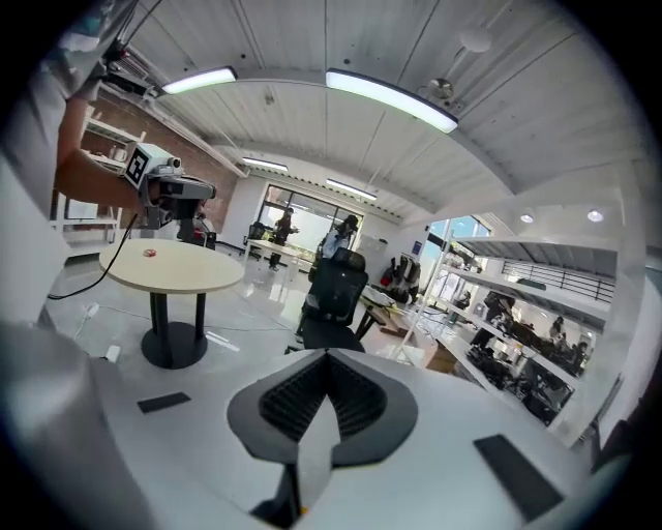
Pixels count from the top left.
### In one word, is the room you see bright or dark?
Bright

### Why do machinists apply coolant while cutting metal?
Coolant carries away heat and reduces friction, which helps the cutting tool last longer.

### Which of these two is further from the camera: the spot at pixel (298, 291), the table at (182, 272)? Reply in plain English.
The spot at pixel (298, 291) is the more distant one.

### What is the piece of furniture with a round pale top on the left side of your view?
A round table

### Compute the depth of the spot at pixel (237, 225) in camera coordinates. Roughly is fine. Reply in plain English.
Roughly 17ft from the viewpoint.

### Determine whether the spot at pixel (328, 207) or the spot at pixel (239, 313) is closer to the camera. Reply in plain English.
That's the spot at pixel (239, 313).

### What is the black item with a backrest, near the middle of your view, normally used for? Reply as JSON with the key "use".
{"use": "sitting on"}

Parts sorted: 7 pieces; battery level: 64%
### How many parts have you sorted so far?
7 pieces

